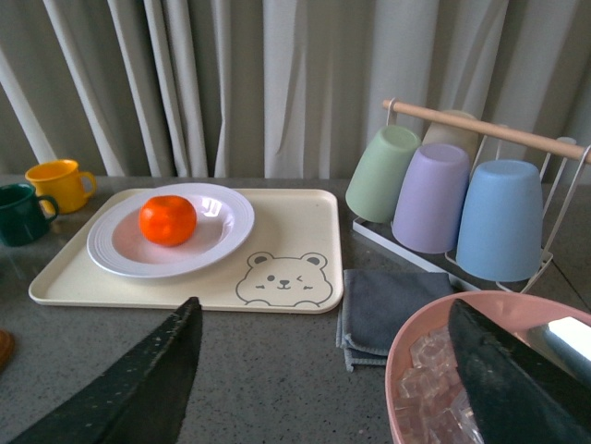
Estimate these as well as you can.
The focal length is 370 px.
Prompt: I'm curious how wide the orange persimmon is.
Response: 7.5 cm, roughly.

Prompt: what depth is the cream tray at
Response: 48.4 cm from the camera.

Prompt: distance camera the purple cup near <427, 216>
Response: The depth is 38.8 cm.

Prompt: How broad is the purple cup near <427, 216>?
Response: That'd be about 6.4 cm.

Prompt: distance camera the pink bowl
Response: Maybe 29.7 cm.

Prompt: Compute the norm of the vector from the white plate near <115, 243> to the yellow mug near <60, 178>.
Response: They're about 18.9 cm apart.

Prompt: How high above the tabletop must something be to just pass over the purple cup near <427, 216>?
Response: Its top is 16.0 cm up.

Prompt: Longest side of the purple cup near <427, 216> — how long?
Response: I make the purple cup near <427, 216> about 11.9 cm.

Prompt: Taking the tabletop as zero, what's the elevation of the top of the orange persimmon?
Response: It reaches 7.0 cm.

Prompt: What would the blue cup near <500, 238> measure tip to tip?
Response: It measures roughly 12.0 cm.

